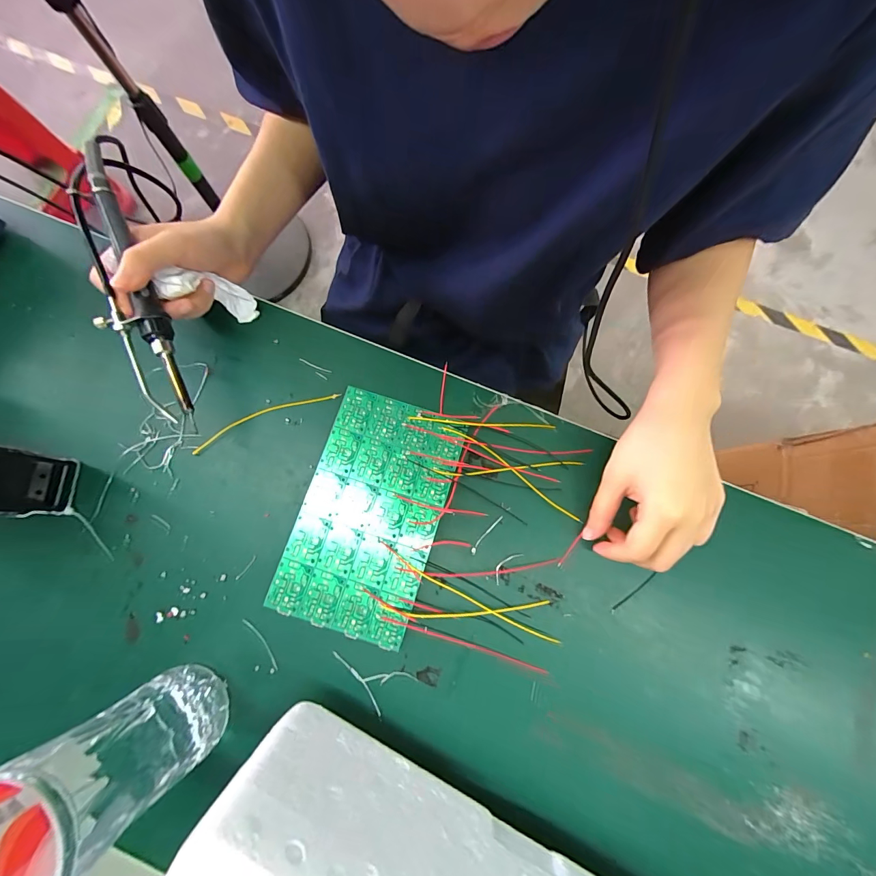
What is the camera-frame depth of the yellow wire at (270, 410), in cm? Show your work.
Edge pixels: (191, 453), (337, 393)
Real span across the line of sight ≈ 13.2 cm
Span in the image = √((337 - 191)² + (453 - 393)²) = 158 px
Focal length ≈ 380 px
Distance = focal length × real span / span in the image = 380 × 13.2 / 158 = 31.7 cm
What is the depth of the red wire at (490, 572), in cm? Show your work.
Edge pixels: (403, 566), (579, 542)
Real span across the line of sight ≈ 13.6 cm
Span in the image = √((579 - 403)² + (566 - 542)²) = 178 px
Distance = focal length × real span / span in the image = 380 × 13.6 / 178 = 29.0 cm
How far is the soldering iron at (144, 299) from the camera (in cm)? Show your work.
Edge pixels: (114, 137), (171, 422)
Real span across the line of sight ≈ 20.1 cm
Span in the image = √((171 - 114)² + (422 - 137)²) = 291 px
Distance = focal length × real span / span in the image = 380 × 20.1 / 291 = 26.2 cm
